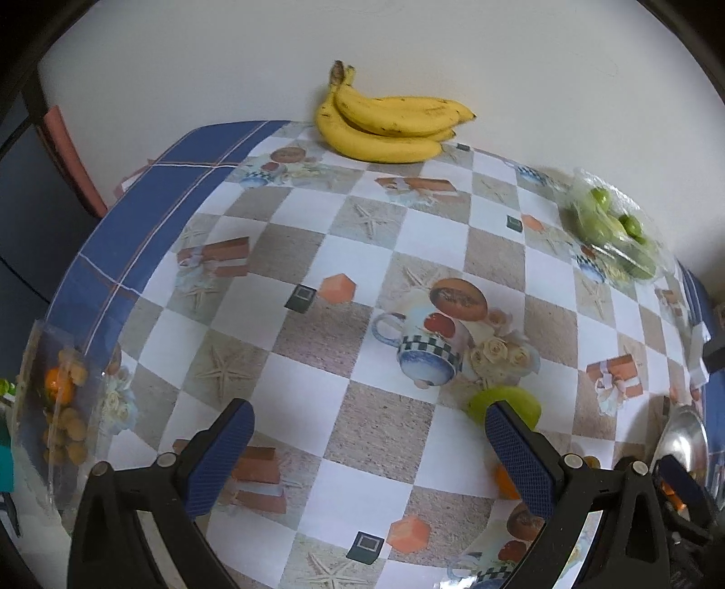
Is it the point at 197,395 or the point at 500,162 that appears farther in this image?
the point at 500,162

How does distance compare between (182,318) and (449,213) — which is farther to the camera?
(449,213)

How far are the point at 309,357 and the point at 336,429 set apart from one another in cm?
5.7

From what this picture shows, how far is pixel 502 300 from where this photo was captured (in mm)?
227

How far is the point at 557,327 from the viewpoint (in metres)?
0.217

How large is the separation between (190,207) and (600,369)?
0.498m

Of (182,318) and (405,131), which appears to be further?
(405,131)

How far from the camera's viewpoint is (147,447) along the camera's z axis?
0.535ft

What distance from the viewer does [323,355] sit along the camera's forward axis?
0.674 ft

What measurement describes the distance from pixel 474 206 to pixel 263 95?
405 millimetres

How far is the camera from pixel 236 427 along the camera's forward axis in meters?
0.089

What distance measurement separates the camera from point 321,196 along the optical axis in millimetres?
279

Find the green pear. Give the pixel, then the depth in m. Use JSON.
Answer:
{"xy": [523, 404], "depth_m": 0.158}

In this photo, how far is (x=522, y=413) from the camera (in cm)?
15.6

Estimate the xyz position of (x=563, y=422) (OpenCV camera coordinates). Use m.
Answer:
(0.165, 0.087, 0.180)

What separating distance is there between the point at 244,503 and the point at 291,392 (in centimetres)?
9.5

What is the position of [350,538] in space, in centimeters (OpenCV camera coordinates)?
(-1.2, 15.0, 14.7)

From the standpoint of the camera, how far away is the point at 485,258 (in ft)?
0.806
